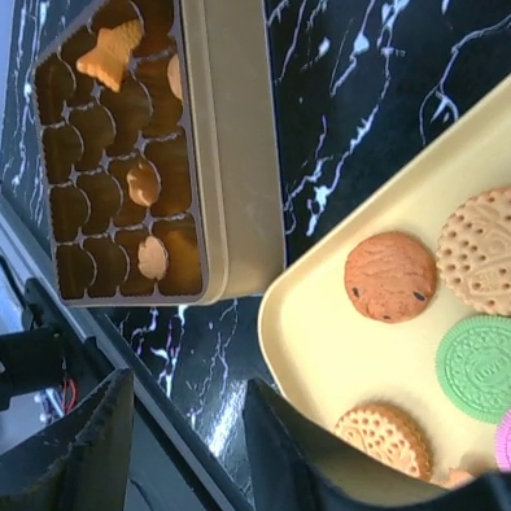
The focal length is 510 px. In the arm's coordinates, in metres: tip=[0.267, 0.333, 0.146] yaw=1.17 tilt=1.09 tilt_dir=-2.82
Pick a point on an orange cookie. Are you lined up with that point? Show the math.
Orange cookie: pixel (388, 271)
Going straight down, the gripper lands at: (411, 334)
Error right in the picture ≈ -0.009 m
Error up in the picture ≈ 0.028 m
Picture right, in the arm's axes = (cos(yaw), sin(yaw)) = (cos(1.17), sin(1.17)) = (0.390, 0.921)
Picture up, in the arm's axes = (-sin(yaw), cos(yaw)) = (-0.921, 0.390)
Move = error right × picture right + error up × picture up = -0.009 × (0.390, 0.921) + 0.028 × (-0.921, 0.390) = (-0.029, 0.003) m
Goal = tip + move = (0.267, 0.333) + (-0.029, 0.003) = (0.238, 0.336) m
Distance to move = √((-0.029)² + 0.003²) = 0.029 m
Lined up (within 0.02 m)? 0.029 ≥ 0.02, so no
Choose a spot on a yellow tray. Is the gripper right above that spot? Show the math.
Yellow tray: pixel (333, 359)
Going straight down, the gripper lands at: (411, 334)
Error right in the picture ≈ -0.042 m
Error up in the picture ≈ -0.019 m
Picture right, in the arm's axes = (cos(yaw), sin(yaw)) = (cos(1.17), sin(1.17)) = (0.390, 0.921)
Picture up, in the arm's axes = (-sin(yaw), cos(yaw)) = (-0.921, 0.390)
Move = error right × picture right + error up × picture up = -0.042 × (0.390, 0.921) + (-0.019) × (-0.921, 0.390) = (0.001, -0.046) m
Goal = tip + move = (0.267, 0.333) + (0.001, -0.046) = (0.268, 0.287) m
Distance to move = √(0.001² + (-0.046)²) = 0.046 m
Lined up (within 0.02 m)? 0.046 ≥ 0.02, so no
